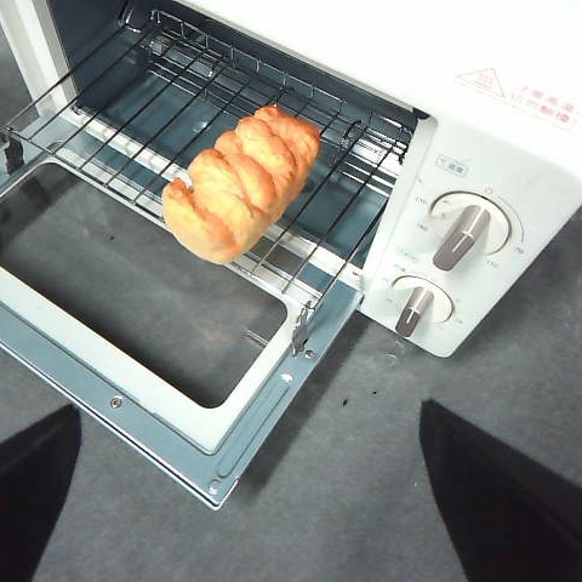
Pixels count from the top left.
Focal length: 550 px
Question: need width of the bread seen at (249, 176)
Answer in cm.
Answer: Roughly 5.6 centimeters

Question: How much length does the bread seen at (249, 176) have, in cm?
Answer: Roughly 10.3 centimeters

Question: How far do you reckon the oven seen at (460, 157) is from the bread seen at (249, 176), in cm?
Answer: Roughly 11.7 centimeters

